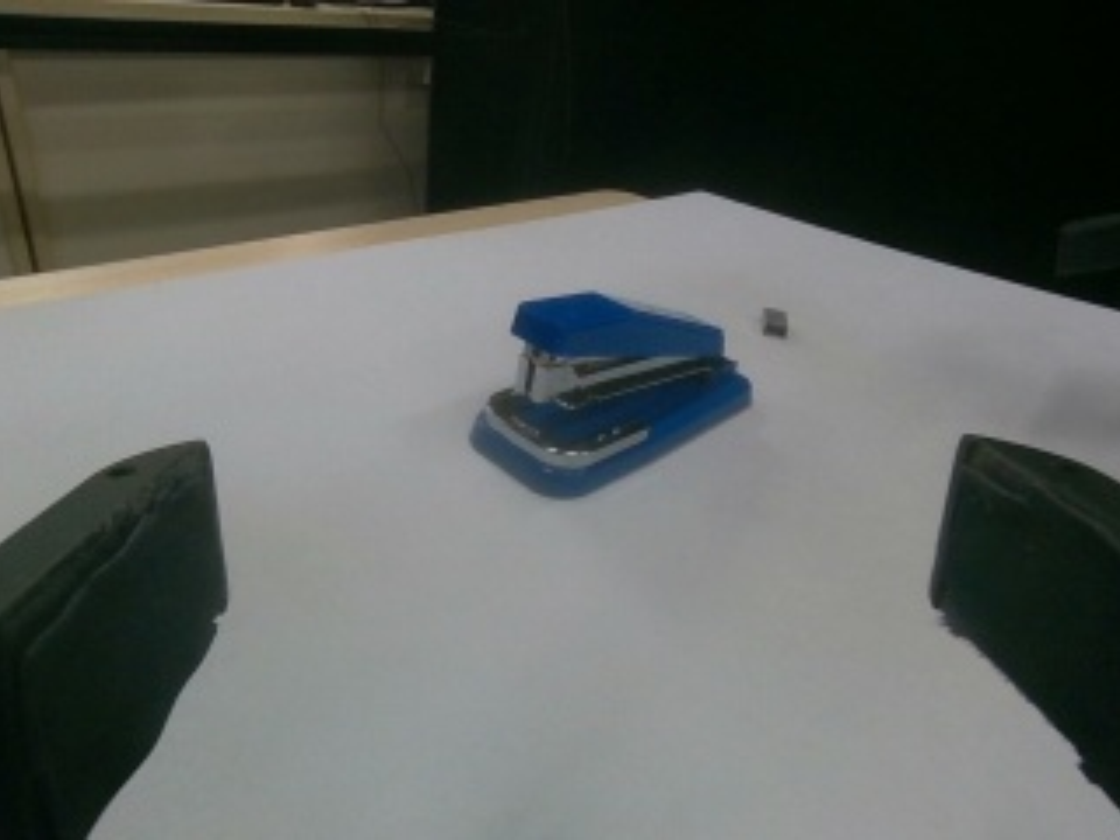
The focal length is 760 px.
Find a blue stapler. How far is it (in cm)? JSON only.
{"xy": [628, 376], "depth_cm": 30.5}
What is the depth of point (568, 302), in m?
0.28
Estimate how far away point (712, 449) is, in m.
0.32
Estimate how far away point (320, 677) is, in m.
0.20
